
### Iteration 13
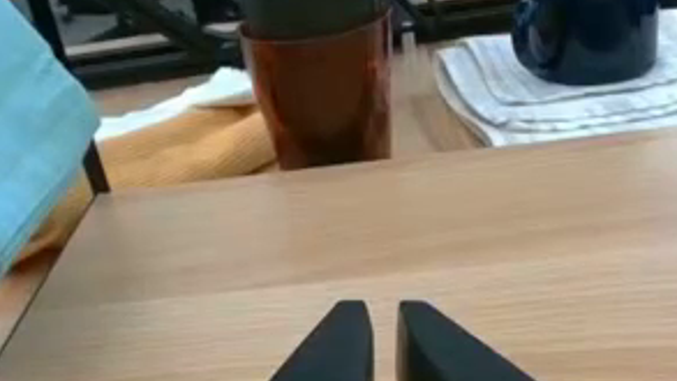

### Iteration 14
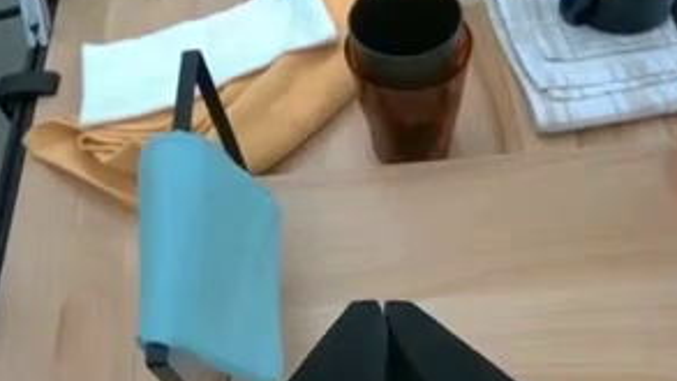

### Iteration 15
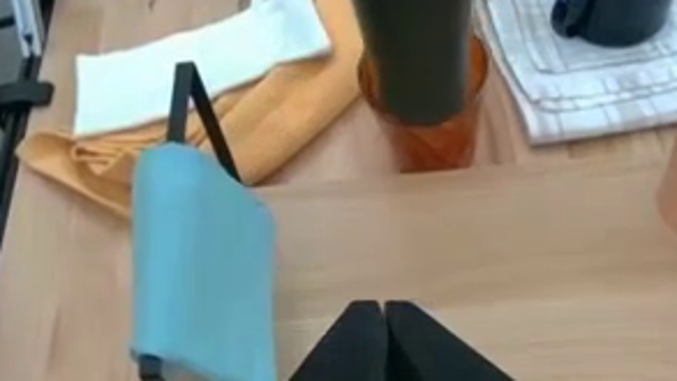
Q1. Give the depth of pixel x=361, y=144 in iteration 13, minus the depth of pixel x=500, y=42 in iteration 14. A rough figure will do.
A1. -0.23 meters

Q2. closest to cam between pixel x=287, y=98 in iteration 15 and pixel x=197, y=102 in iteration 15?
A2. pixel x=197, y=102 in iteration 15

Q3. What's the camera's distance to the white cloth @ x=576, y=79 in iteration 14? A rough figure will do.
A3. approximately 0.62 meters

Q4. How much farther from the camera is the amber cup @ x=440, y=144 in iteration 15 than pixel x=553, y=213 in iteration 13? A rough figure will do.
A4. 0.20 meters

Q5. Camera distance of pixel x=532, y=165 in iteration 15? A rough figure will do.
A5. approximately 0.55 meters

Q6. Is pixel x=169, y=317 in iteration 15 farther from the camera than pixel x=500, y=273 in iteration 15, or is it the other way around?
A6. pixel x=500, y=273 in iteration 15

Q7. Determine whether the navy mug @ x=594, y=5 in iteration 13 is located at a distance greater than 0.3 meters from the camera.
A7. yes

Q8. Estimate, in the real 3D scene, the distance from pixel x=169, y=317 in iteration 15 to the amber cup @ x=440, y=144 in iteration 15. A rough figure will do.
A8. approximately 0.26 meters

